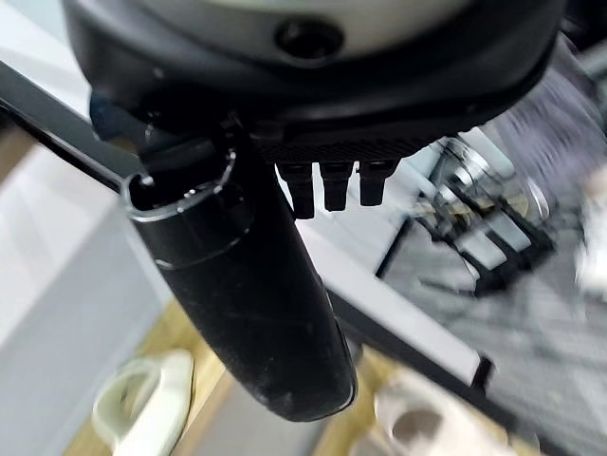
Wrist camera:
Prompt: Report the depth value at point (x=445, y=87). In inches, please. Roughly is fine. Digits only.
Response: 2

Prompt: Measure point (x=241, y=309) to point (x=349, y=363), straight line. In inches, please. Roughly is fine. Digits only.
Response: 2

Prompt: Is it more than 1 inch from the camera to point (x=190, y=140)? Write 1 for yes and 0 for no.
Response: 1

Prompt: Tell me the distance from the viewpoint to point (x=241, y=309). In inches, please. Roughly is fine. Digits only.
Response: 3

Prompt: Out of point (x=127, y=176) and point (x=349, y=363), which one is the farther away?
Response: point (x=127, y=176)

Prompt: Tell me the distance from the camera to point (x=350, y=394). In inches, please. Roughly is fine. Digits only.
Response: 4

